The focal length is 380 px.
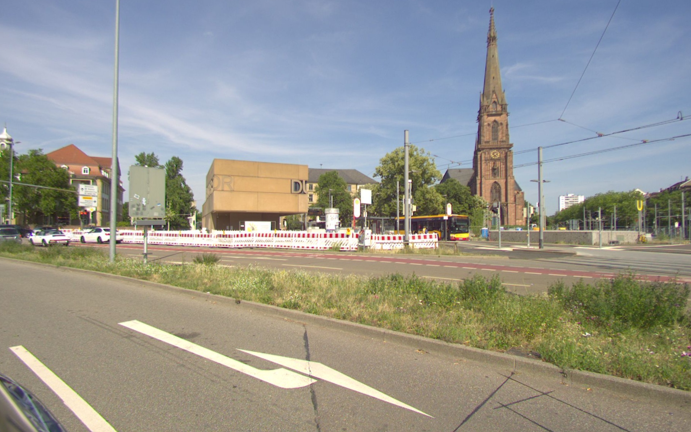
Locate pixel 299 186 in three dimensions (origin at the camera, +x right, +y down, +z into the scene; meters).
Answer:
(-4.66, -2.88, 37.95)

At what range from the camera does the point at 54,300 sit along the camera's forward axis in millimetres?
7350

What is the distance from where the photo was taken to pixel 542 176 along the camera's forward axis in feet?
90.5

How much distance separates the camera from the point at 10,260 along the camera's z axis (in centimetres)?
1610

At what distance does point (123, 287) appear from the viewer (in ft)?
29.5

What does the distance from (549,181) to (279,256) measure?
20402mm

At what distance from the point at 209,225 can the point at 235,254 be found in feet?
56.0

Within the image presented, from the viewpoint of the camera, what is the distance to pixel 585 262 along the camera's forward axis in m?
17.8

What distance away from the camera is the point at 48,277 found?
1098 cm

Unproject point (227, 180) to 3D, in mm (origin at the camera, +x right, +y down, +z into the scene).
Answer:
(-11046, -3204, 35131)

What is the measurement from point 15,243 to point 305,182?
23175 millimetres

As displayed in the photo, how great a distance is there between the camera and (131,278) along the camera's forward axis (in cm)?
988

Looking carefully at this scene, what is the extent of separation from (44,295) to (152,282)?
2137 mm

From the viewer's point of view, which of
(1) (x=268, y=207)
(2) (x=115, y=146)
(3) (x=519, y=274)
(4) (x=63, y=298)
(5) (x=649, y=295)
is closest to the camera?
(5) (x=649, y=295)

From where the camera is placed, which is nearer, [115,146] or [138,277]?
[138,277]

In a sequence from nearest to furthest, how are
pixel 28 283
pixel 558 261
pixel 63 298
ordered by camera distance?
1. pixel 63 298
2. pixel 28 283
3. pixel 558 261

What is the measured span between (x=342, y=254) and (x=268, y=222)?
2136 cm

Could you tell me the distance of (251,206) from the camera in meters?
35.9

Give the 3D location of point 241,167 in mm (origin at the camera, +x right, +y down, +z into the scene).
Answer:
(-9868, -4454, 35700)

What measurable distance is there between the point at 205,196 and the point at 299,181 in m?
14.9

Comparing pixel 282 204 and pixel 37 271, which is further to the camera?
pixel 282 204

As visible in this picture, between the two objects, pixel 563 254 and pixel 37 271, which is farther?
pixel 563 254

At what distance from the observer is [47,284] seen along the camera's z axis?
9631 millimetres
